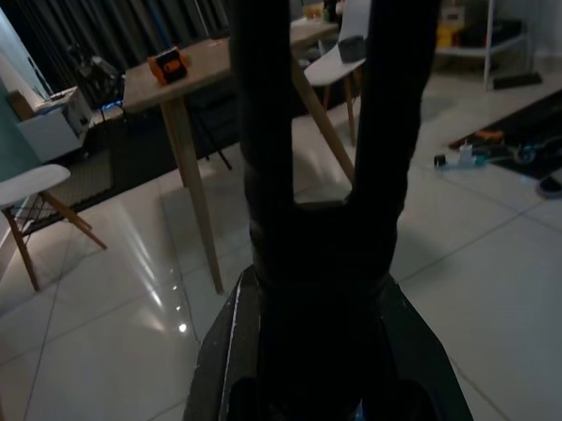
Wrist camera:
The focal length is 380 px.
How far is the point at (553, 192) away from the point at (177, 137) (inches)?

Approximately 46.2 inches

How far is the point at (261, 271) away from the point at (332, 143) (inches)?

Approximately 48.5 inches

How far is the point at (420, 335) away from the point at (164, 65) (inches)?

Approximately 45.8 inches

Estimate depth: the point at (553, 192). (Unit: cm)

Approximately 119.5 centimetres

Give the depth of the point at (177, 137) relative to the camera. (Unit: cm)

Approximately 112.2 centimetres

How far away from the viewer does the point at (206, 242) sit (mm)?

Approximately 1227 millimetres

